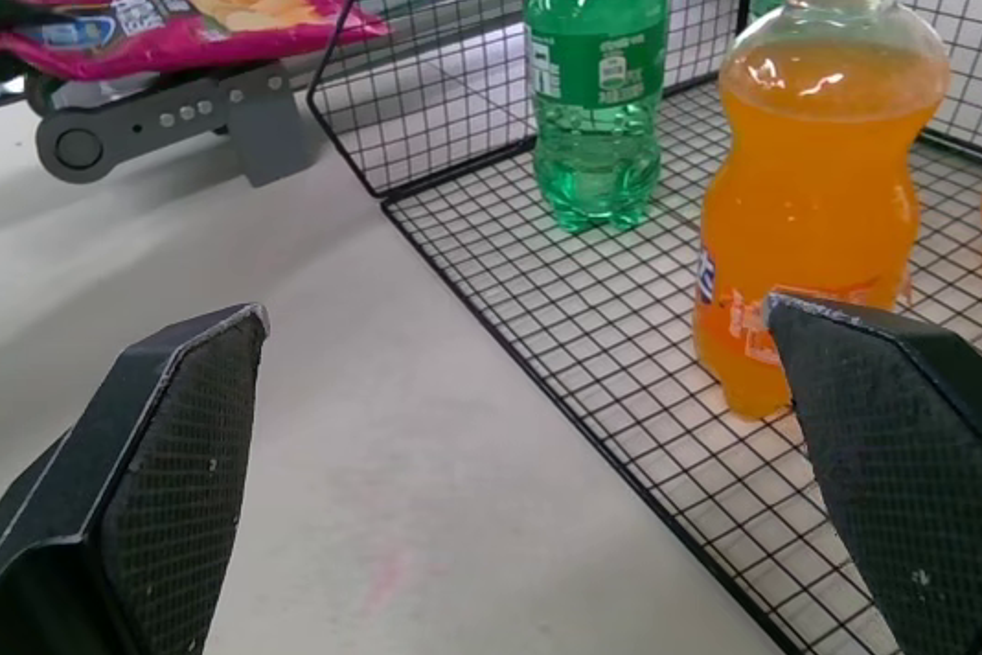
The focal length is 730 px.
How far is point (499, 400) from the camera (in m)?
0.285
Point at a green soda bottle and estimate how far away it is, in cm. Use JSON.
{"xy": [594, 50], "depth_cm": 31.0}
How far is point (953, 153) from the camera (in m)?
0.375
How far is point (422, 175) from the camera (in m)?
0.434
